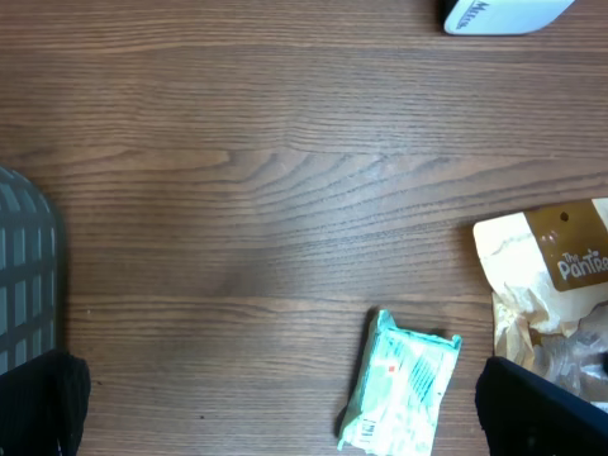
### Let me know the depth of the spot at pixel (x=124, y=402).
~338 mm

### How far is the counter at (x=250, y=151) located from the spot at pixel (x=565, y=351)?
~316 mm

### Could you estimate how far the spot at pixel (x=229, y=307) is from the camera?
~345 mm

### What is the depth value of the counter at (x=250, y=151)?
~343 mm

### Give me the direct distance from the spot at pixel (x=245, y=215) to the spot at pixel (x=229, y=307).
~78 mm

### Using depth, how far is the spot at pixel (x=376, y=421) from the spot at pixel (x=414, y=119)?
~253 mm

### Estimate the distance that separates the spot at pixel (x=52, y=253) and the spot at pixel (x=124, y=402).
~142 mm

